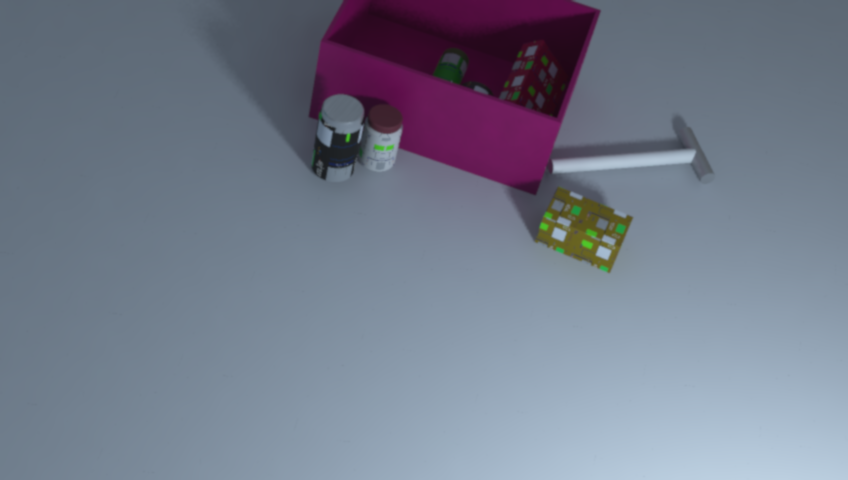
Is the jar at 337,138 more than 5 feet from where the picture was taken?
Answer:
Yep.
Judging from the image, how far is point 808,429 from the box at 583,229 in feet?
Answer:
1.5 feet.
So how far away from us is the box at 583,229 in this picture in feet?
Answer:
7.8 feet.
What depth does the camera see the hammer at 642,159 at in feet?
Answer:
8.4 feet.
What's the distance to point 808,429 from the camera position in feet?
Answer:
7.5 feet.
